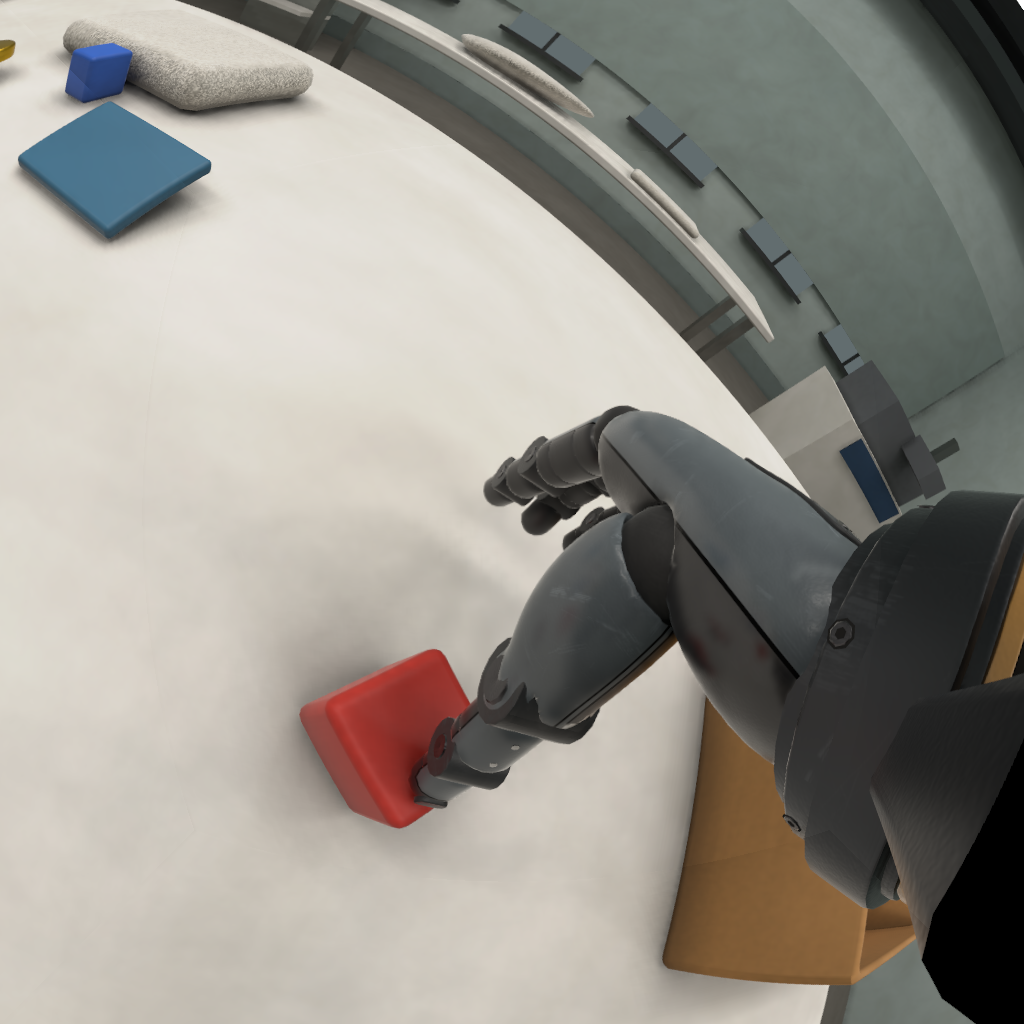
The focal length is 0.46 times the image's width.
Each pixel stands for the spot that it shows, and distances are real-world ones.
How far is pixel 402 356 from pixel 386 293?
6.2cm

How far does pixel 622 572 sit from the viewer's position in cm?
8.4

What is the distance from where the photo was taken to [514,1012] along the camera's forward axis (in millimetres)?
136

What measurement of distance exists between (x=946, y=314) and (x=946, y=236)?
0.933 meters

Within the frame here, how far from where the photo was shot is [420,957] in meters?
0.135

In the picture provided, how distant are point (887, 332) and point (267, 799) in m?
6.096

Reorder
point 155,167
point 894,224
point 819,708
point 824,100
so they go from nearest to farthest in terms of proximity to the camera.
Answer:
point 819,708 → point 155,167 → point 824,100 → point 894,224

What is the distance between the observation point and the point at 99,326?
0.162 m

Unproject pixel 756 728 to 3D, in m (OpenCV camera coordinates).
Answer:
(0.037, 0.033, 0.060)

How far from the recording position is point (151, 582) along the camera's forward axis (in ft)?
0.479

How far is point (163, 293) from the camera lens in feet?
0.630

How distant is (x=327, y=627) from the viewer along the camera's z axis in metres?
0.187

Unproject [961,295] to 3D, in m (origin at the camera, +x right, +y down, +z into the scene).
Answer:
(5.019, -2.417, 3.120)

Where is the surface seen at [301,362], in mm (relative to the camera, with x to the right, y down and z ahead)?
(-117, -83, 235)

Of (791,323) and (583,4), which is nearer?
(583,4)

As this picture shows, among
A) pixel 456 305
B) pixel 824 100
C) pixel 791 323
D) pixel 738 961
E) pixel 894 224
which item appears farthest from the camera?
pixel 791 323

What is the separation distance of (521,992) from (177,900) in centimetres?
16.5

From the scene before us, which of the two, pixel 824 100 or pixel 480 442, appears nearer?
pixel 480 442

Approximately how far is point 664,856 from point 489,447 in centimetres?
29.2

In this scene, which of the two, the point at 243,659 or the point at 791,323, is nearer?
the point at 243,659

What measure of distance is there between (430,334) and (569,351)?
16.0 cm

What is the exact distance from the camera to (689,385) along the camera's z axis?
1.977 ft

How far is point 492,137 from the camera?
11.808 ft
